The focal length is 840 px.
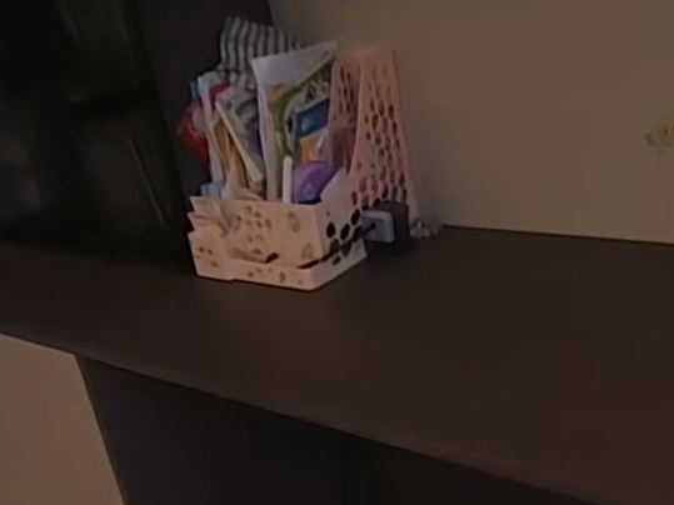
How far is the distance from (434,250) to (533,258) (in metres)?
0.193

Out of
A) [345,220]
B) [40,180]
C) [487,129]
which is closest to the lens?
[345,220]

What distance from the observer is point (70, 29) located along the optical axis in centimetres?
145.8

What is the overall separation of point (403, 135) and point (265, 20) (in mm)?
321

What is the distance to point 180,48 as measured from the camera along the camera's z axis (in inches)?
52.02

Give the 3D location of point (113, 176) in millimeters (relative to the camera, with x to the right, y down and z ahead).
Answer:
(-401, -136, 1517)

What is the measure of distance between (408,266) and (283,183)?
252 mm

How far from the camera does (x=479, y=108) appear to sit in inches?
54.61

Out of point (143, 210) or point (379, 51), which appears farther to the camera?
point (143, 210)

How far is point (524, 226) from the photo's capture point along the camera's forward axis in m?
1.386

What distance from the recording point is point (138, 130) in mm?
1505

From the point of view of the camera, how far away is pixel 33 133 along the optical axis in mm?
1570

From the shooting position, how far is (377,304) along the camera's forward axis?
131.2 centimetres

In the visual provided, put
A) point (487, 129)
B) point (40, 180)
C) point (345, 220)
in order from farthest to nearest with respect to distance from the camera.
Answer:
point (40, 180) → point (487, 129) → point (345, 220)

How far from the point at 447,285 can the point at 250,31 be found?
531mm

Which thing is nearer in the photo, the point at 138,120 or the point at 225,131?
the point at 225,131

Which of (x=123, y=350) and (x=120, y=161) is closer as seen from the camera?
(x=123, y=350)

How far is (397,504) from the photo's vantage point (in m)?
1.821

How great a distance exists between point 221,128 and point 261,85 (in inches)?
4.78

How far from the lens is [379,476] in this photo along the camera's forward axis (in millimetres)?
1809

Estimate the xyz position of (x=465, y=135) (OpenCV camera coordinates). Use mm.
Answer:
(216, -196, 1398)

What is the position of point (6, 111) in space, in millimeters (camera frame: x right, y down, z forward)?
(-608, -260, 1569)

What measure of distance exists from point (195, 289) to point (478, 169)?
512mm
